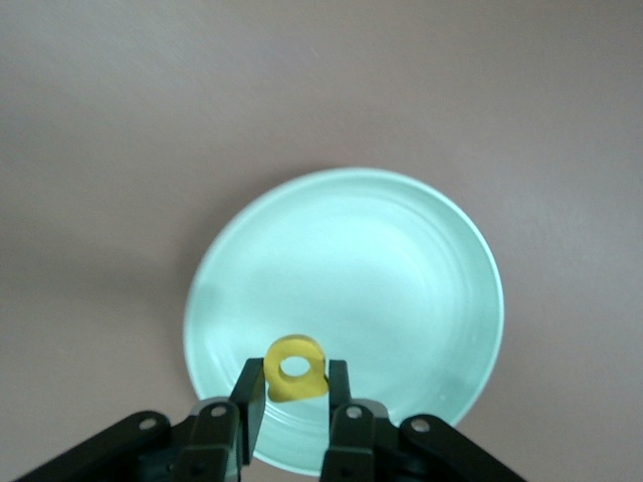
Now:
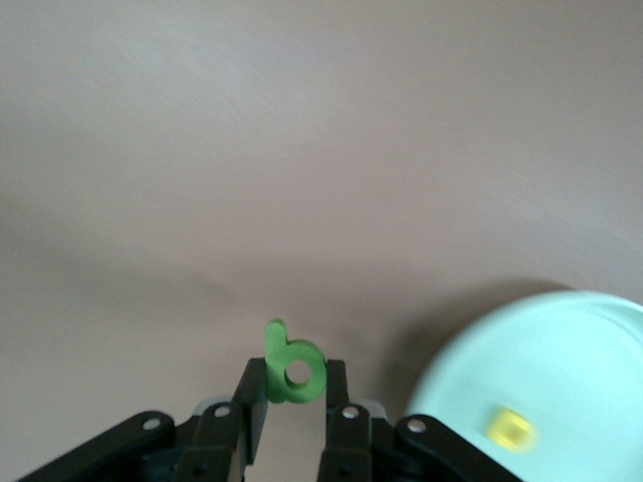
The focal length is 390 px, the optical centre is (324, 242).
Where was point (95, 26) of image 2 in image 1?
out of view
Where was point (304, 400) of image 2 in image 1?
moved
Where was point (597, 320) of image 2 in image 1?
[393, 208]
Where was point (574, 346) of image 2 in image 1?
[374, 237]
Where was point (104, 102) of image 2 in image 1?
out of view
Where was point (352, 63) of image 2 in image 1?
out of view
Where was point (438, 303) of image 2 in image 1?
[231, 188]
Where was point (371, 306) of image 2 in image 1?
[156, 188]
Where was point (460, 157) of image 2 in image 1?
[247, 27]
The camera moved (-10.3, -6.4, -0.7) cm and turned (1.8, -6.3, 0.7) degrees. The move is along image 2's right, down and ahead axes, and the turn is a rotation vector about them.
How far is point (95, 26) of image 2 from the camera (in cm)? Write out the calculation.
Same point in image 1: out of view, so can't triangulate
Depth ≈ 21.6 cm
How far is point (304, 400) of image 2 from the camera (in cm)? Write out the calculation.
Same point in image 1: it moved, so can't triangulate
Depth ≈ 14.6 cm
